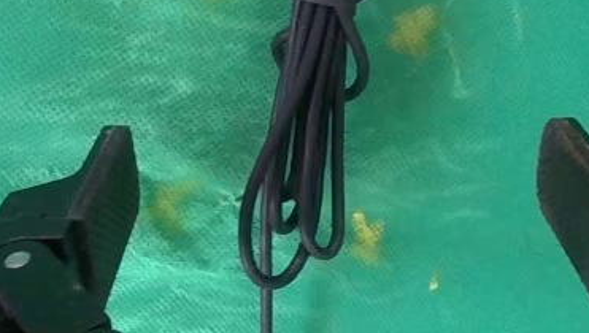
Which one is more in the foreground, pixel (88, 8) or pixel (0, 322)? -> That would be pixel (0, 322).
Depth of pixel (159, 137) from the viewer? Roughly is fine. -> Looks like 174 mm.
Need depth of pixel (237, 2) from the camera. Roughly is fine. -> Looks like 168 mm.
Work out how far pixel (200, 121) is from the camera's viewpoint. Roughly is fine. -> I'd estimate 175 mm.
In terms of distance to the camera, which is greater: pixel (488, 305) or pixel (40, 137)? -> Pixel (488, 305) is the farther one.
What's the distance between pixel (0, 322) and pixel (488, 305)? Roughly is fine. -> They're about 149 mm apart.
